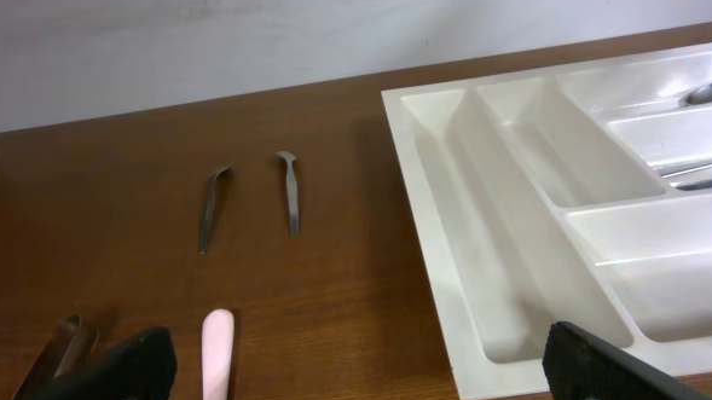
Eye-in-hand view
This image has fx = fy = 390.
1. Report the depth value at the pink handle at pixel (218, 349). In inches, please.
About 10.2 inches from the camera.
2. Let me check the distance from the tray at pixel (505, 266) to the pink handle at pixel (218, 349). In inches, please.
Around 8.3 inches.
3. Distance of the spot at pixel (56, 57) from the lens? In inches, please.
21.3 inches from the camera.
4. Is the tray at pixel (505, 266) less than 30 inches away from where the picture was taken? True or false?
true
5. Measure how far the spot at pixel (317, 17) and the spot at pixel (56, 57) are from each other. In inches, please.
approx 14.2 inches
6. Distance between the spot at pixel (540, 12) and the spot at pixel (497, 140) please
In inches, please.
Roughly 13.5 inches.
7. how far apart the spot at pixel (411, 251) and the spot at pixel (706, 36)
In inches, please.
I get 22.7 inches.
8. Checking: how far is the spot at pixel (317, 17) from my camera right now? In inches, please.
Its depth is about 21.3 inches.
